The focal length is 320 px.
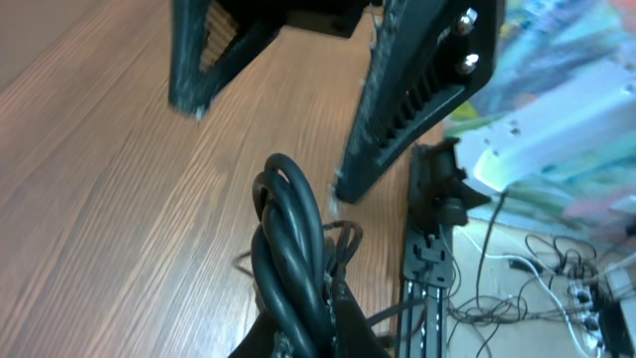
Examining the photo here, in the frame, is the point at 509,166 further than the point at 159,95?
No

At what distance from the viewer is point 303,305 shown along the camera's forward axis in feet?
0.236

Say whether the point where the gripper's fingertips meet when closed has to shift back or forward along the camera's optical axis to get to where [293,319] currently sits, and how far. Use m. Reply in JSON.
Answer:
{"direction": "back", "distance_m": 0.026}

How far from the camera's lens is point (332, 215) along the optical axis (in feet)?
1.655

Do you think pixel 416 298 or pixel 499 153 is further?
pixel 416 298

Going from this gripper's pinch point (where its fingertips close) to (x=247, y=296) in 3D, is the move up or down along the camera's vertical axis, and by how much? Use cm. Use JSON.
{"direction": "down", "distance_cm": 12.3}

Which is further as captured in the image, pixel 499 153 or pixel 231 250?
pixel 231 250

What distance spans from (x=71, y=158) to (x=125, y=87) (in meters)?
0.171

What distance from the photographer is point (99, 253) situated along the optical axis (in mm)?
443

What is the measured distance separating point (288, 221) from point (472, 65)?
8.8 cm

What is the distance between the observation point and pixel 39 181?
0.490 meters

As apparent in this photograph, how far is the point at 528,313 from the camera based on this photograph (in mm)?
1293

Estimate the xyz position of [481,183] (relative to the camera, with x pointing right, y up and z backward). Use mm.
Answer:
(171, -4, -339)

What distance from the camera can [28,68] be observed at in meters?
0.608

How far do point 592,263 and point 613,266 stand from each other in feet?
0.272

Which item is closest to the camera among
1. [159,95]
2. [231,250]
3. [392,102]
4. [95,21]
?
[392,102]

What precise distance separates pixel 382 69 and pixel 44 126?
2.181 feet

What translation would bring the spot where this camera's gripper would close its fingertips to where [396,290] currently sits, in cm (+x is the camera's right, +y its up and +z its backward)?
(11.0, -12.4, -35.9)

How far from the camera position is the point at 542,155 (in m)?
0.304

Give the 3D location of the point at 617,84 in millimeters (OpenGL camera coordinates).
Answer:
(240, 77, -257)

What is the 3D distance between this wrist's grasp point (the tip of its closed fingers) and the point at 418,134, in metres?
0.067

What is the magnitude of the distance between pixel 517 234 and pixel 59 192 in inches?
65.58

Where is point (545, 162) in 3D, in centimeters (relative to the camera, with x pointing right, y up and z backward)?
(21.8, 1.6, -30.9)

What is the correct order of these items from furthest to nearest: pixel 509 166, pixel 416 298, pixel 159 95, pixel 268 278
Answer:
pixel 159 95, pixel 416 298, pixel 509 166, pixel 268 278

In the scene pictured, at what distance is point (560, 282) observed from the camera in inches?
54.19

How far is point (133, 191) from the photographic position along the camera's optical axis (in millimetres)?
496

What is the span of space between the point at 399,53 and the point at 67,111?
67.0 cm
